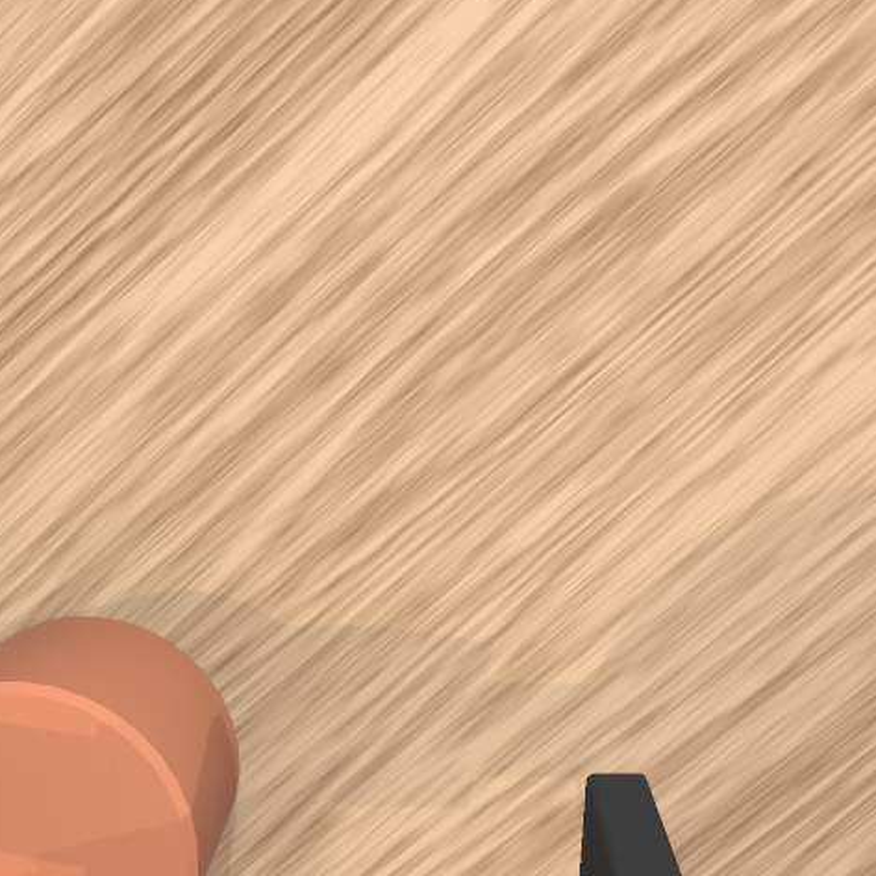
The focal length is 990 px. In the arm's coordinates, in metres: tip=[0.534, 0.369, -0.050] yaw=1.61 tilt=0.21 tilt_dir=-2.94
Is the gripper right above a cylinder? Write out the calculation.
Cylinder: at (65, 760)
Going straight down, the gripper lands at: (290, 702)
Offset right in the image ≈ -0.026 m
Offset up in the image ≈ 0.004 m
Image right, in the arm's axes = (cos(yaw), sin(yaw)) = (cos(1.61), sin(1.61)) = (-0.039, 0.999)
Image up, in the arm's axes = (-sin(yaw), cos(yaw)) = (-0.999, -0.039)
Move = offset right × image right + offset up × image up = -0.026 × (-0.039, 0.999) + 0.004 × (-0.999, -0.039) = (-0.003, -0.026) m
Goal = tip + move = (0.534, 0.369) + (-0.003, -0.026) = (0.531, 0.343) m
Distance to move = √((-0.003)² + (-0.026)²) = 0.026 m
Lined up (within 0.02 m)? 0.026 ≥ 0.02, so no
